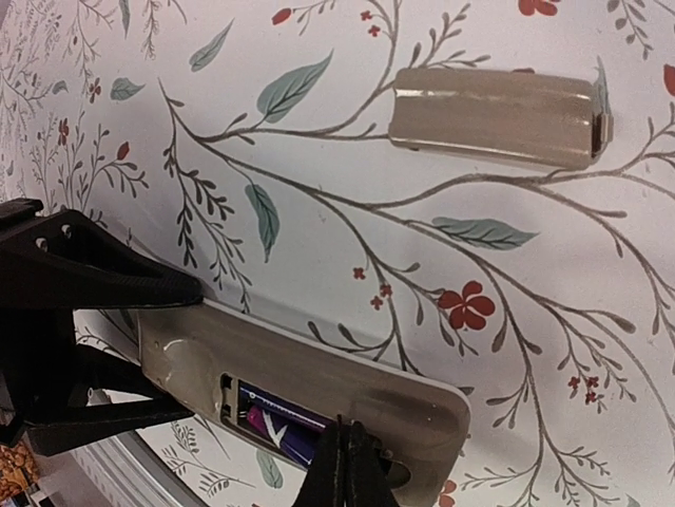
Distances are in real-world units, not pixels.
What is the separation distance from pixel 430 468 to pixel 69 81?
0.912ft

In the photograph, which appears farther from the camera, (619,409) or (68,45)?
(68,45)

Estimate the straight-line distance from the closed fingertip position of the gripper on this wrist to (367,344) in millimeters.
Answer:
30

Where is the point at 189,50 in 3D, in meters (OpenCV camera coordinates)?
(-0.063, -0.085, 0.127)

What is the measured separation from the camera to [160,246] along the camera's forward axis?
144 mm

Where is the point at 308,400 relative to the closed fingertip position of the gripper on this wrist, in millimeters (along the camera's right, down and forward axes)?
(-10, -8, 6)

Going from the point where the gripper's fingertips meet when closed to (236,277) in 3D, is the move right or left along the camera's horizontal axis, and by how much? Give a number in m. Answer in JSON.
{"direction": "left", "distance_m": 0.039}

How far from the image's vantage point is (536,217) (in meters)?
0.09

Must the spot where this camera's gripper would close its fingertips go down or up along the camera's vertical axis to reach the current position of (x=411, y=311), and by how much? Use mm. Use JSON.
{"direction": "up", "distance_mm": 34}

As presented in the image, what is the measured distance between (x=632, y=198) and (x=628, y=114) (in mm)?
23

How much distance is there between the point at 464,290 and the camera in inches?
3.86

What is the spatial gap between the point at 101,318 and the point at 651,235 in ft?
0.82

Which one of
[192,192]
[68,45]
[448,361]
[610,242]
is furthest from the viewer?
[68,45]

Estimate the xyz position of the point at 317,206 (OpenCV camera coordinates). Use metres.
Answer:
(-0.007, -0.014, 0.112)

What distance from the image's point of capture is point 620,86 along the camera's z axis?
0.07 meters

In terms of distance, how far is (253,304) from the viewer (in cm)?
12.8

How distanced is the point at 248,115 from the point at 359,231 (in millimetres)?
58

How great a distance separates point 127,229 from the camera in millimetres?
154

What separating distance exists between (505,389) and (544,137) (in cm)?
7.3

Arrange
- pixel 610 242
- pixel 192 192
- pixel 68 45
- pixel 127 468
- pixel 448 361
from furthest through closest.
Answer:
pixel 127 468
pixel 68 45
pixel 192 192
pixel 448 361
pixel 610 242

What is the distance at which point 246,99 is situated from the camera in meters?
0.12

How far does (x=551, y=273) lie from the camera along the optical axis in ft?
0.29

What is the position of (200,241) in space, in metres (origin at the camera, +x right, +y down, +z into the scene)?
(-0.054, -0.004, 0.134)

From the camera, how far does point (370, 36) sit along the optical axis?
0.322 ft

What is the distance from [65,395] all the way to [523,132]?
19.4 centimetres

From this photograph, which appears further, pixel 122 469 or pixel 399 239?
pixel 122 469
